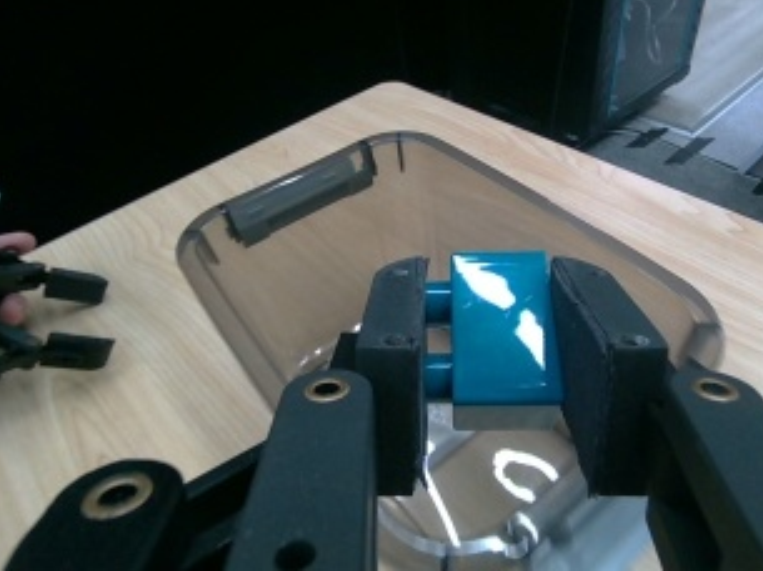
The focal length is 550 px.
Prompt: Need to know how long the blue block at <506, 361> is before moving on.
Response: It's 3 centimetres long.

